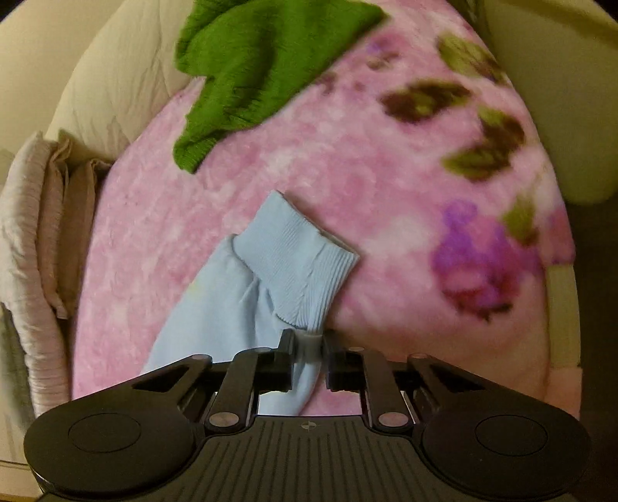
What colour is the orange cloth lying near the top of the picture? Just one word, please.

Green

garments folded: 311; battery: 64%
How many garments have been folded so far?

So far, 311 garments have been folded.

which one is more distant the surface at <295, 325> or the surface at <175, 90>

The surface at <175, 90>

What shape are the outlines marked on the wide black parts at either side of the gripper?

Round, like circles or ovals

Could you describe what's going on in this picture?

A black gripper reaches over a pink floral surface, with its jaws at a piece of light blue fabric that has a ribbed end. A green cloth lies further up, and cream and beige cushions or folded fabrics sit along the left side.

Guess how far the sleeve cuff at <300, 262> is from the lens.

~16.4 centimeters

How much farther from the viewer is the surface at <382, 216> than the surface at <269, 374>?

~6.7 centimeters

